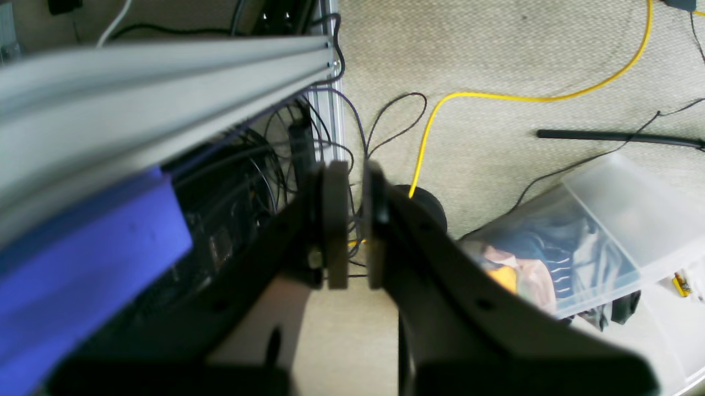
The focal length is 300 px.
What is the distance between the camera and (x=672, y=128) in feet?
1.83

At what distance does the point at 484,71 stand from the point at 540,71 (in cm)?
9.5

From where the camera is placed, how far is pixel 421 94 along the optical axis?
0.59m

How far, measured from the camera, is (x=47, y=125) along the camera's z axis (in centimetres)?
11.6

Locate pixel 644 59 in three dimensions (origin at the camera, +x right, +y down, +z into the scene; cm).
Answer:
(50.2, -24.0, 51.0)

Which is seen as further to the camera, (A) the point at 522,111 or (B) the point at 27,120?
(A) the point at 522,111

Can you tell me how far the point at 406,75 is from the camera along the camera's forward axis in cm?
58.1

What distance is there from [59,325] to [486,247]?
2.271 ft

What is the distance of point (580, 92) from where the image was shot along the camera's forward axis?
0.55 m

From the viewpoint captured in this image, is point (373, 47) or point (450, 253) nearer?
point (450, 253)

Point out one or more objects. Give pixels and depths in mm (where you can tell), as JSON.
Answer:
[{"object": "aluminium rail", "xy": [166, 60], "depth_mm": 173}, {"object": "yellow cable", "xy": [496, 96]}, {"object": "clear plastic bin", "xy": [595, 242]}]

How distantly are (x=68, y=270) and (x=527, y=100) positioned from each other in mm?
671

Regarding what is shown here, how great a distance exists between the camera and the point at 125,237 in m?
0.13

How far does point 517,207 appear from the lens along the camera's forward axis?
691 mm

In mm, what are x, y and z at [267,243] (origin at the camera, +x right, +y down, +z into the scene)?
(-22, 12, 78)

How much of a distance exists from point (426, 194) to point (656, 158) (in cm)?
45.3

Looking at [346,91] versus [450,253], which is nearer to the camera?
[450,253]

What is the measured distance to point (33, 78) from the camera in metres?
0.11
